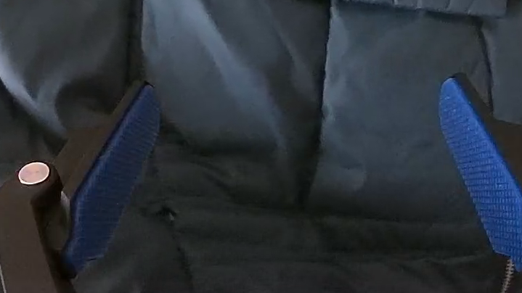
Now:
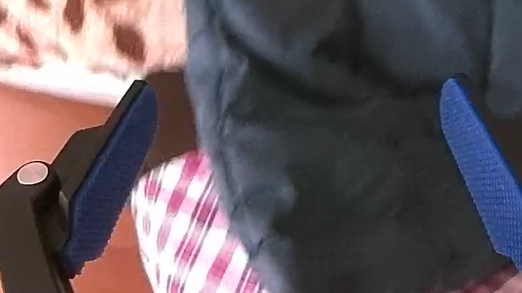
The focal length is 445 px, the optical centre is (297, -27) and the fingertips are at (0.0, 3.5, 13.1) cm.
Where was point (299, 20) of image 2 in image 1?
[47, 61]
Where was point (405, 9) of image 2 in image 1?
[191, 51]
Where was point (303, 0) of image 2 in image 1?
[59, 37]
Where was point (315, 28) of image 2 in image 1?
[65, 71]
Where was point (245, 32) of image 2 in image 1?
out of view
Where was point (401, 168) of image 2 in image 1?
[172, 243]
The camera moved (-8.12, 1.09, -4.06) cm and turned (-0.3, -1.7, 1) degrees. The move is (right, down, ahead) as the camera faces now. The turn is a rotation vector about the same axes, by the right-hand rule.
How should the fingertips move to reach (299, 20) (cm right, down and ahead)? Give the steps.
Match in image 1: (47, 61)
Lens distortion: too large to triangulate
Estimated depth ≈ 17.9 cm
Right of the camera = (x - centre x) × depth / focal length = (299 - 297) × 17.9 / 445 = 0.1 cm
Down from the camera = (y - centre y) × depth / focal length = (20 - (-27)) × 17.9 / 445 = 1.9 cm
Offset = (right, down, depth) - fingertips = (0.1, 1.9, 17.9) - (0.0, 3.5, 13.1) = (0.1, -1.6, 4.8) cm
Would the fingertips close on that exact spot? no
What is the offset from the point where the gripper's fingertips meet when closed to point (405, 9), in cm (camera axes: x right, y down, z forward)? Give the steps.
Match in image 1: (191, 51)
Lens distortion: small
With the camera's turn undone = (191, 51) rotated by (0.3, 1.7, -1) degrees = (206, 50)
Disparity in x = 206 - 405 = -199 px
Pixels from centre = 206 - 297 = -91 px
Depth = (focal length × move right - pixels from centre × move ahead) / disparity = (445 × (-8.12) - (-91) × (-4.06)) / (-199) = (-3613.4 - 369.46) / (-199) = -3982.86 / (-199) = 20.0 cm
Right of the camera ≈ 5.0 cm
Down from the camera ≈ 1.7 cm
Offset = (right, down, depth) - fingertips = (5.0, 1.7, 20.0) - (0.0, 3.5, 13.1) = (5.0, -1.8, 6.9) cm
Would the fingertips close on that exact spot? no
